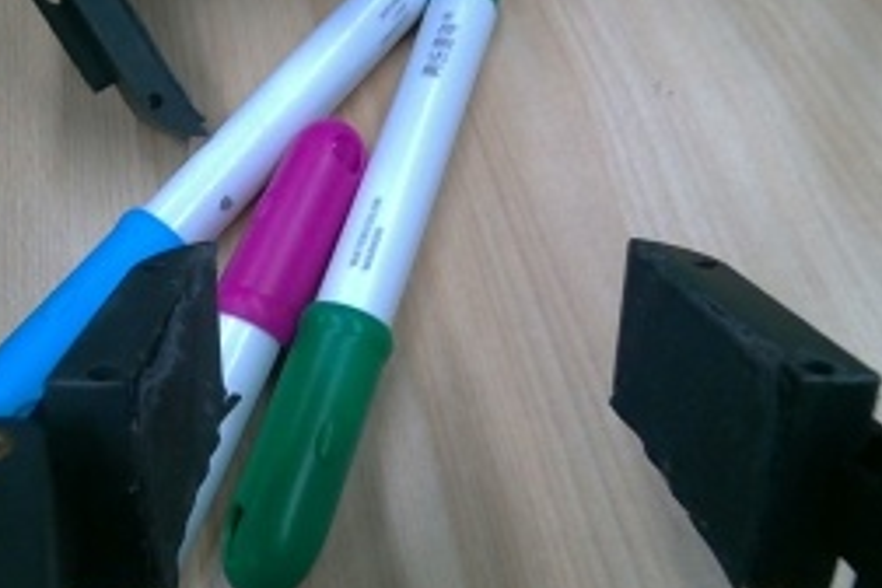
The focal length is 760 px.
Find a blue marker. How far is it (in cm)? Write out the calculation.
Position in the image: (211, 190)
Opposite edges: (180, 169), (229, 219)
Span in pixels = √((229 - 180)² + (219 - 169)²) = 70 px
Real span ≈ 1.3 cm
Distance = focal length × real span / span in pixels = 760 × 1.3 / 70 = 14.1 cm
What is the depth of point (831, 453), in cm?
6.8
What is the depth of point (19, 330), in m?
0.13
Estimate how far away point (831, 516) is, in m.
0.07
